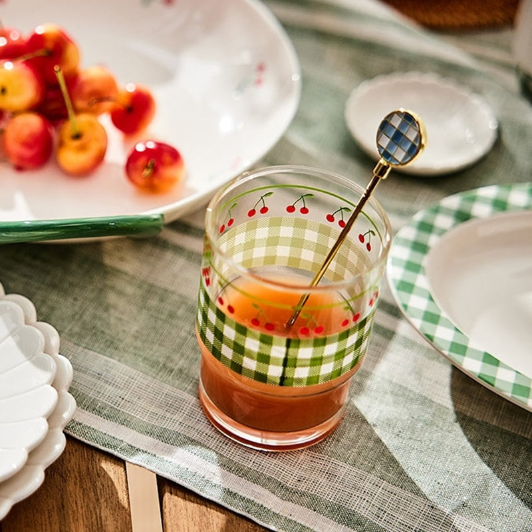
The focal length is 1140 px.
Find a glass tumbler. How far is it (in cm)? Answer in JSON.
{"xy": [272, 291], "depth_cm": 42.3}
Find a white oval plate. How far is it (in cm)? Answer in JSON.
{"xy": [437, 112], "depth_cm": 65.8}
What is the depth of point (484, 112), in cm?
65.3
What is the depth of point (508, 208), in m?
0.564
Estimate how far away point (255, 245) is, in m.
0.475
